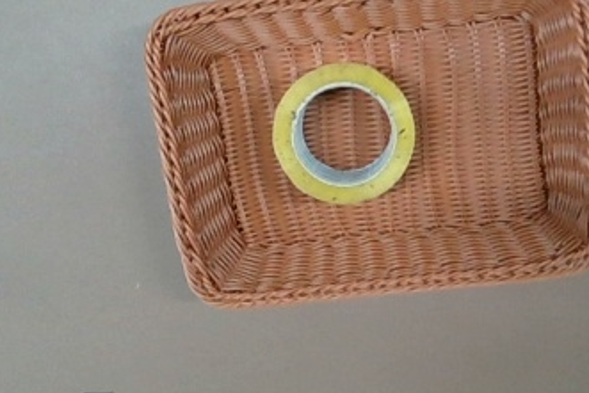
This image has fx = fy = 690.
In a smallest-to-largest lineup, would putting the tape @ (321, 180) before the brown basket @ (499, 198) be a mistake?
No
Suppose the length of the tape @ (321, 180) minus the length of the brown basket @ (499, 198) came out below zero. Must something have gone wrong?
No
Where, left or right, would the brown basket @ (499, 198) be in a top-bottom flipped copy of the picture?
Right
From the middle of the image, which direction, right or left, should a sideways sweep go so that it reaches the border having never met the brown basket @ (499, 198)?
Left
